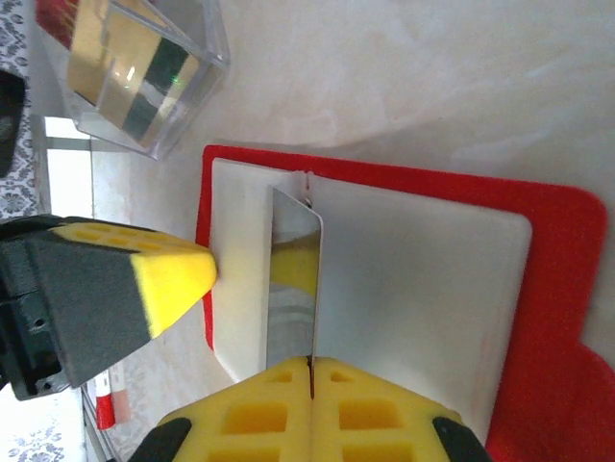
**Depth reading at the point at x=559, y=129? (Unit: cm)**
About 7.2 cm

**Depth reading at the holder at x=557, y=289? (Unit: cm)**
About 7.2 cm

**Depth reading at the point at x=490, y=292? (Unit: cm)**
About 8.0 cm

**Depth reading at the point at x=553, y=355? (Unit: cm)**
About 7.3 cm

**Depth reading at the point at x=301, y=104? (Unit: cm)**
About 13.1 cm

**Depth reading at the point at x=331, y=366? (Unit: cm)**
About 8.4 cm

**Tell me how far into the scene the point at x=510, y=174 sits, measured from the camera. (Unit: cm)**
About 8.0 cm

